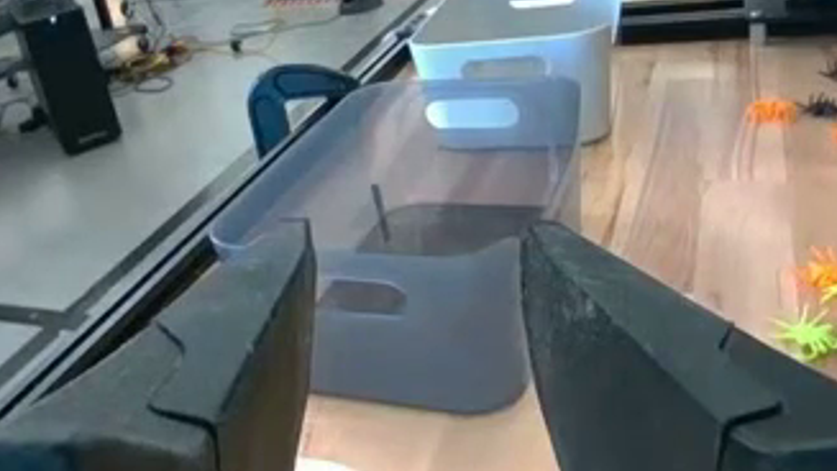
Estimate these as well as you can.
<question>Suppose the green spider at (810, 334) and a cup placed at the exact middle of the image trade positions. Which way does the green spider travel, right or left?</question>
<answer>left</answer>
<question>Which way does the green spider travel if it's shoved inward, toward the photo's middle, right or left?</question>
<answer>left</answer>
